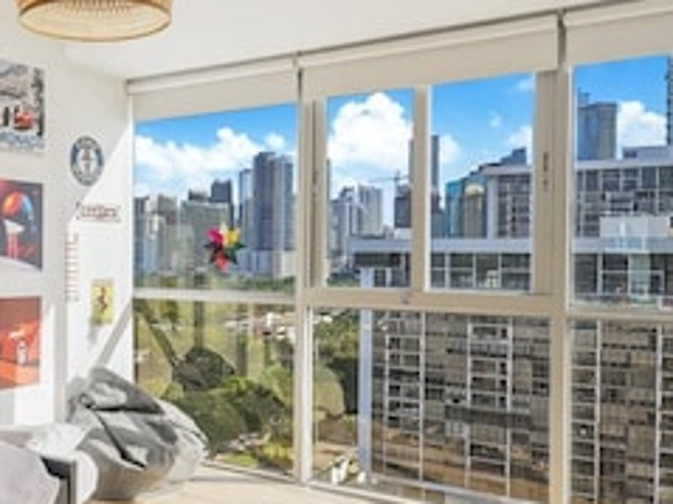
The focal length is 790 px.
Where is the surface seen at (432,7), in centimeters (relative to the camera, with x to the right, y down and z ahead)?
(40, -112, 381)

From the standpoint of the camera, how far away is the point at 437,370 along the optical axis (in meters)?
4.38

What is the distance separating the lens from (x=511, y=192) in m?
4.16

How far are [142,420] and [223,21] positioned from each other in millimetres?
2242

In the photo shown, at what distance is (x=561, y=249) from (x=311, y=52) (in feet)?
5.48

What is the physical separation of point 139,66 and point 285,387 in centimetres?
212

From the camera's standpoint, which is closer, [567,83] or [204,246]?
[567,83]

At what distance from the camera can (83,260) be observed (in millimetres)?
4597

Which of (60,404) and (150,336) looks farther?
(150,336)

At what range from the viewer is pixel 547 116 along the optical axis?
13.3 feet

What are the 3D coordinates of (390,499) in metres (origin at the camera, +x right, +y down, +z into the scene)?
(0.25, 1.34, 4.43)

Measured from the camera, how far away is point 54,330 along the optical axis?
423cm

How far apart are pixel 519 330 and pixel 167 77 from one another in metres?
2.54

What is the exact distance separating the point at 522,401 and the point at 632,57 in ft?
5.50

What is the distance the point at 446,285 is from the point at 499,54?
46.0 inches

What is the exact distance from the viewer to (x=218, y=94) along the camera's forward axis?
4.76 m

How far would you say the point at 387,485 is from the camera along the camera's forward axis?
452cm

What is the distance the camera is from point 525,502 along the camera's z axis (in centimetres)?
419

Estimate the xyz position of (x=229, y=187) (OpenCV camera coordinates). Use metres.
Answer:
(-0.69, -0.40, 4.88)

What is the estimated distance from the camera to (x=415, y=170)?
14.2 ft

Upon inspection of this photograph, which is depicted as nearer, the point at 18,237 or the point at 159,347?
the point at 18,237
